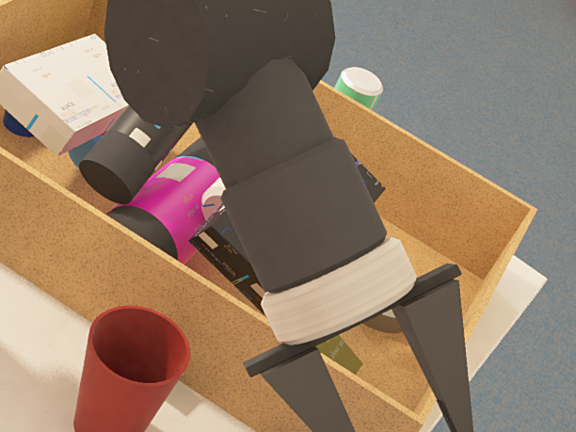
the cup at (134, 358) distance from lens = 92cm
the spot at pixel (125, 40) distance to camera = 52cm
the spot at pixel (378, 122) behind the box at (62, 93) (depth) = 18cm
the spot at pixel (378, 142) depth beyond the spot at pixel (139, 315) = 35cm
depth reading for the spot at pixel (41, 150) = 117cm
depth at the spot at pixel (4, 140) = 116cm
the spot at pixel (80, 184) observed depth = 115cm
